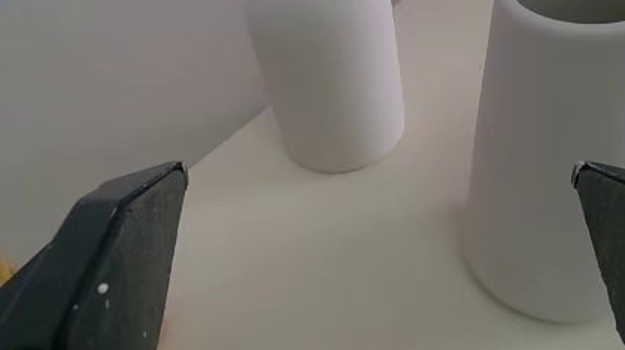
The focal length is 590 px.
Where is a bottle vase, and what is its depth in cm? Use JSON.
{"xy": [324, 49], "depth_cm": 28.2}
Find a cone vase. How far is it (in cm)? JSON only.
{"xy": [576, 139], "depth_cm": 18.9}
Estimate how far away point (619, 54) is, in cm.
17.0
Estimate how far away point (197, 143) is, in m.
0.387
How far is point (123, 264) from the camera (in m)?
0.072
